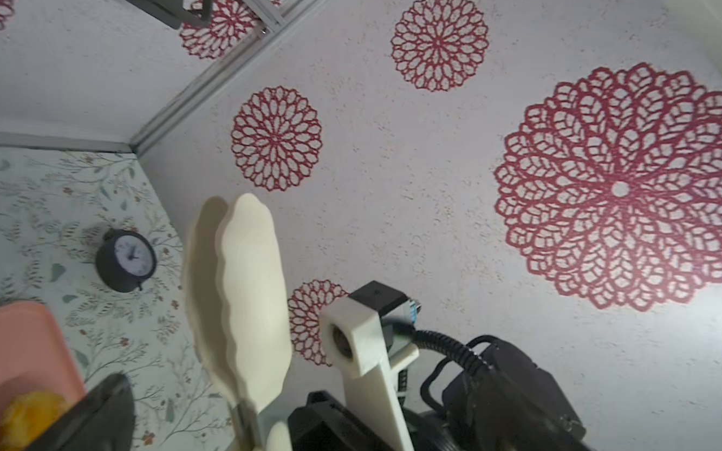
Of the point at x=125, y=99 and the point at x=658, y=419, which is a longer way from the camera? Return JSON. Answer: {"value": "point at x=658, y=419"}
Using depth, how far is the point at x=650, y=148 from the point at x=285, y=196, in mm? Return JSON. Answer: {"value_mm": 650}
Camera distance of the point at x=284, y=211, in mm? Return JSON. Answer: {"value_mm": 773}
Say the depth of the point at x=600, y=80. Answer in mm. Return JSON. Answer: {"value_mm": 659}
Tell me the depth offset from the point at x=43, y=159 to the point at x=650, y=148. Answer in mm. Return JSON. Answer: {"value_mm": 149}
